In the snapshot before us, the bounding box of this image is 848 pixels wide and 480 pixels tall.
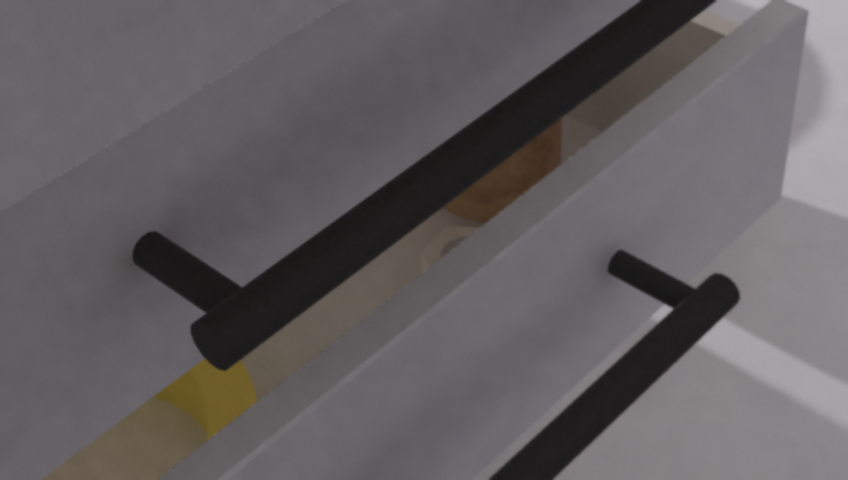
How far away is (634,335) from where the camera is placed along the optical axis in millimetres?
621

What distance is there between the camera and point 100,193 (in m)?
0.282

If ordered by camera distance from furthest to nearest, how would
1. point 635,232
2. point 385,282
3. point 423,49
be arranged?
point 385,282 → point 635,232 → point 423,49

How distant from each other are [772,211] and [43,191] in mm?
463

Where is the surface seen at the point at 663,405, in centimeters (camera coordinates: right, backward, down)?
(9.5, -59.1, 6.5)

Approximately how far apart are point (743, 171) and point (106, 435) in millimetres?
212

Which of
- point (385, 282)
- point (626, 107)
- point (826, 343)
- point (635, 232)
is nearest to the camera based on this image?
point (635, 232)

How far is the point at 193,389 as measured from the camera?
429 millimetres

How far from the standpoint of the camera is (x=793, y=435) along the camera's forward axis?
57.7cm

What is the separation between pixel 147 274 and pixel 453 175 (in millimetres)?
65

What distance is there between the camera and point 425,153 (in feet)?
1.174

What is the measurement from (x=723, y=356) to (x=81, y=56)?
435 mm

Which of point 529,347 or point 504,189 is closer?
point 529,347

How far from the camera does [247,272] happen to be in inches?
12.83

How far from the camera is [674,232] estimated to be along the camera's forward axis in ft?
1.484

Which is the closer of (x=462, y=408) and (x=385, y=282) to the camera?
(x=462, y=408)

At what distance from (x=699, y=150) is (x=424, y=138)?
0.386 ft

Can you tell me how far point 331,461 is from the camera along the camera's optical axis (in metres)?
0.360

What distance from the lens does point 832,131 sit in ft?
2.348

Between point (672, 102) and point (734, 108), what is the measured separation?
3.2 centimetres

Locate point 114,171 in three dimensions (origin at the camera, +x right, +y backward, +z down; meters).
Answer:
(-0.058, -0.282, -0.013)

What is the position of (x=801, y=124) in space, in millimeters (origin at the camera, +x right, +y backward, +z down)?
(182, -721, -56)

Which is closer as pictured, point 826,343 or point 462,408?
point 462,408
